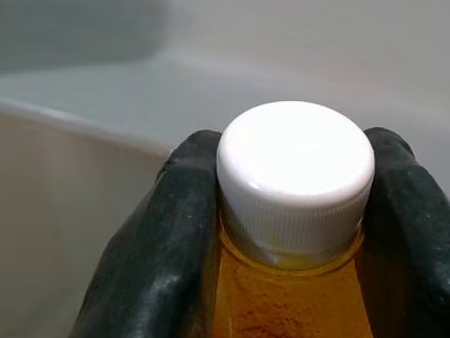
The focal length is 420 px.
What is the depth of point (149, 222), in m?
0.061
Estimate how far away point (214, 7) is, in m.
0.186
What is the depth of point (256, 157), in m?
0.072
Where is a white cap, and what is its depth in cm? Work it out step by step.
Location: (293, 161)
Opposite edges: (295, 101), (295, 268)
Apparent size = 268 - 101 = 167 px
True size ≈ 3.1 cm
Distance from the camera = focal length × true size / apparent size = 420 × 3.1 / 167 = 7.8 cm
